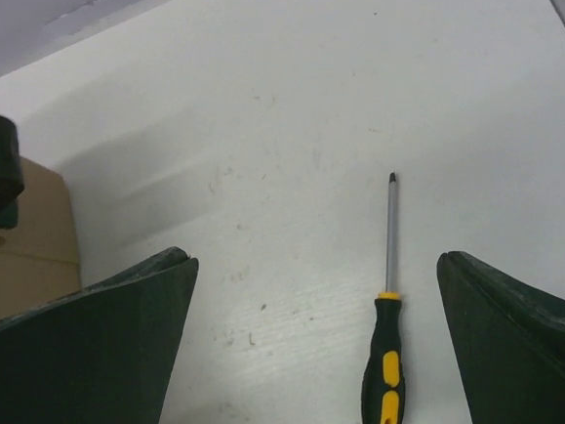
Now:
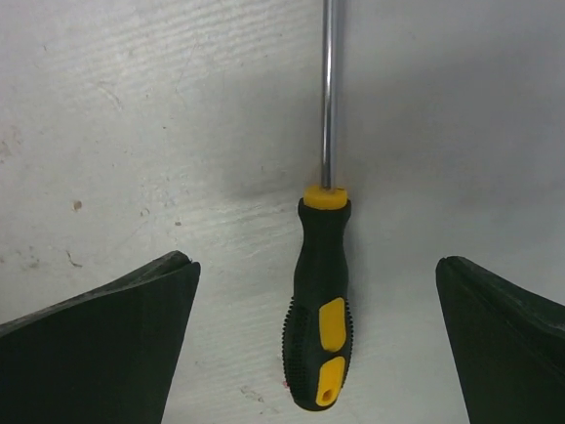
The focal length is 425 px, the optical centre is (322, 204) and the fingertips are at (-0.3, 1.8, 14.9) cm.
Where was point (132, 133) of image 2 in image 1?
[299, 269]
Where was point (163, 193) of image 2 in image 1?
[307, 301]
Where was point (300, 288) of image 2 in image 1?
[373, 348]
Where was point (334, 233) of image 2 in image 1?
[392, 311]
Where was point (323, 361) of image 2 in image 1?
[384, 392]
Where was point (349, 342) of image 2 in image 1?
[402, 384]
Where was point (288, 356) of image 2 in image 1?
[363, 396]
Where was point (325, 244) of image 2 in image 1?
[387, 317]
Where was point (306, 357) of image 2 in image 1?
[375, 393]
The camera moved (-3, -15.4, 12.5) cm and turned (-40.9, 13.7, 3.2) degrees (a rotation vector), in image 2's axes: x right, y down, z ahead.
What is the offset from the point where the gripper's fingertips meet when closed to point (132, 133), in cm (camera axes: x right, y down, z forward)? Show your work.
In image 1: (299, 269)
Lens distortion: small
With the camera's turn undone = (299, 269) rotated by (40.9, -13.7, -3.2) degrees = (170, -65)
Parallax in y = -65 - 133 = -198 px
Pixels from centre = -65 - 204 = -269 px
Depth = (focal length × move down - pixels from centre × move ahead) / parallax = (425 × (-15.4) - (-269) × 12.5) / (-198) = (-6545 - (-3362.5)) / (-198) = -3182.5 / (-198) = 16.1 cm
Right of the camera = (x - centre x) × depth / focal length = (132 - 322) × 16.1 / 425 = -7.2 cm
Down from the camera = (y - centre y) × depth / focal length = (133 - 204) × 16.1 / 425 = -2.7 cm
Offset = (right, down, depth) - fingertips = (-7.2, -2.7, 16.1) - (-0.3, 1.8, 14.9) = (-6.9, -4.5, 1.2) cm
Is that point where the fingertips would close? no
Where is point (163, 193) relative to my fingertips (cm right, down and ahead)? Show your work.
In image 1: (307, 301)
Lens distortion: small
With the camera's turn undone = (307, 301) rotated by (40.9, -13.7, -3.2) degrees = (187, -22)
Parallax in y = -22 - 193 = -215 px
Pixels from centre = -22 - 204 = -226 px
Depth = (focal length × move down - pixels from centre × move ahead) / parallax = (425 × (-15.4) - (-226) × 12.5) / (-215) = (-6545 - (-2825)) / (-215) = -3720 / (-215) = 17.3 cm
Right of the camera = (x - centre x) × depth / focal length = (163 - 322) × 17.3 / 425 = -6.5 cm
Down from the camera = (y - centre y) × depth / focal length = (193 - 204) × 17.3 / 425 = -0.4 cm
Offset = (right, down, depth) - fingertips = (-6.5, -0.4, 17.3) - (-0.3, 1.8, 14.9) = (-6.2, -2.2, 2.4) cm
Is that point where the fingertips would close? no
